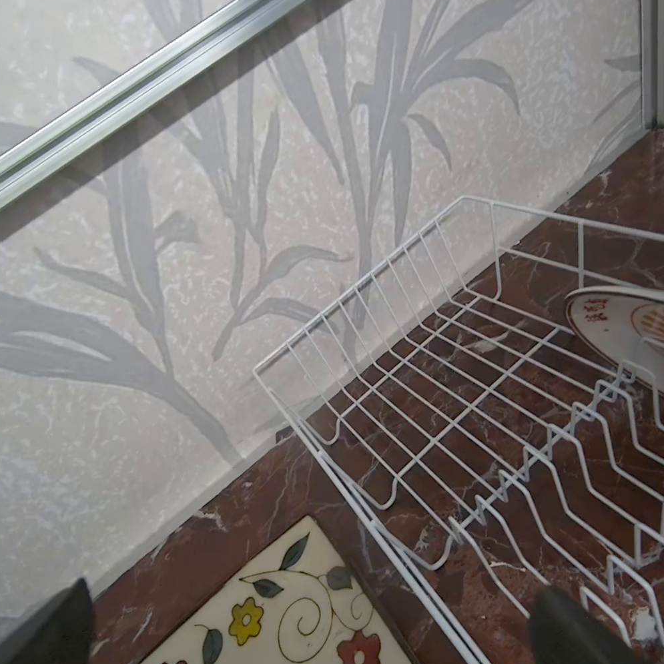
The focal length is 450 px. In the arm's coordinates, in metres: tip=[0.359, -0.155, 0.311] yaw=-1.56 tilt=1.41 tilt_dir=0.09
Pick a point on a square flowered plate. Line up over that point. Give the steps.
Square flowered plate: at (289, 656)
Where the gripper would land: below the image
Error right in the image ~ -0.141 m
Error up in the image ~ 0.109 m
Image right, in the arm's axes = (cos(yaw), sin(yaw)) = (cos(-1.56), sin(-1.56)) = (0.011, -1.000)
Image up, in the arm's axes = (-sin(yaw), cos(yaw)) = (1.000, 0.011)
Move = error right * image right + error up * image up = -0.141 * (0.011, -1.000) + 0.109 * (1.000, 0.011) = (0.107, 0.142) m
Target = tip + move = (0.359, -0.155) + (0.107, 0.142) = (0.466, -0.013) m
Length of the move = sqrt(0.107**2 + 0.142**2) = 0.178 m
Lined up to begin with (within 0.02 m)? 0.178 >= 0.02, so no
